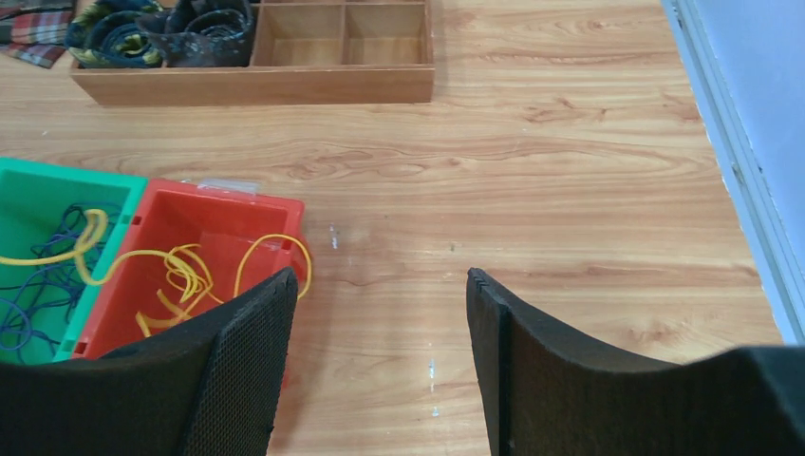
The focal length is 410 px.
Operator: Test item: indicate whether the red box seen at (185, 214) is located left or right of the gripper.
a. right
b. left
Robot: b
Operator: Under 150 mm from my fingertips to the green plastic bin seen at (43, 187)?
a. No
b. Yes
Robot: a
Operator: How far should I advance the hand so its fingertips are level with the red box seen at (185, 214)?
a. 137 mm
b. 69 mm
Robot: a
